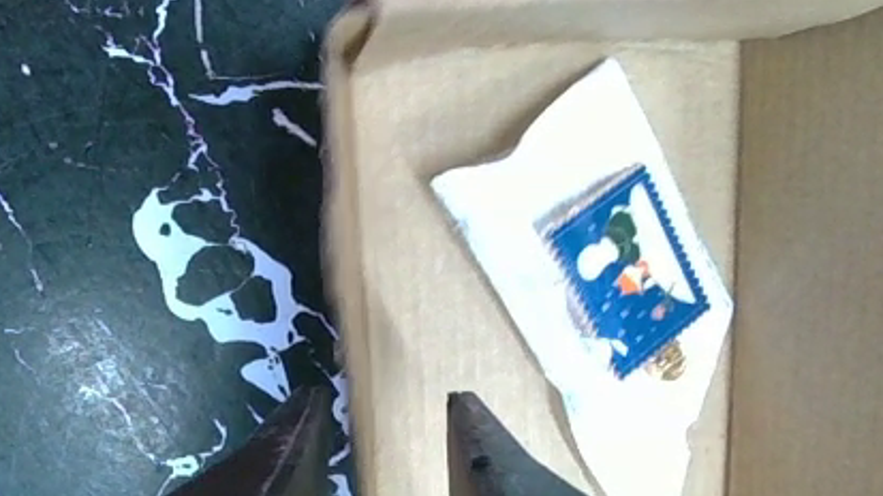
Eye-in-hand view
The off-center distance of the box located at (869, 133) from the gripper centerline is 91 millimetres right.
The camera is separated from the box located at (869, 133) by 155 millimetres.
